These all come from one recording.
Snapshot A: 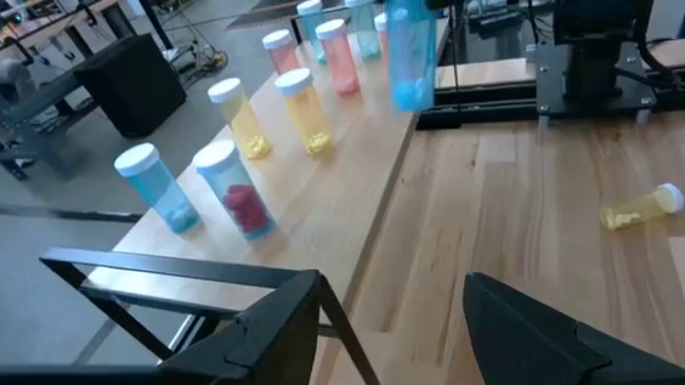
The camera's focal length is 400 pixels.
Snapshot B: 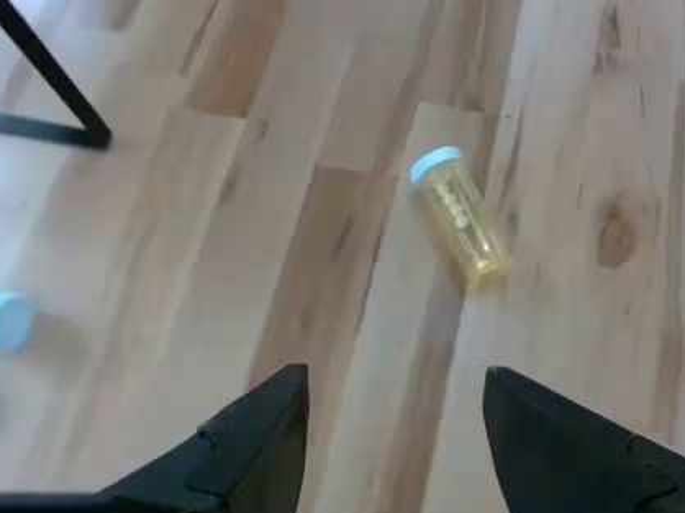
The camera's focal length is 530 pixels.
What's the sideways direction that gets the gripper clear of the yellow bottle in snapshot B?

Left.

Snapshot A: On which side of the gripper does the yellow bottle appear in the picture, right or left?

Right.

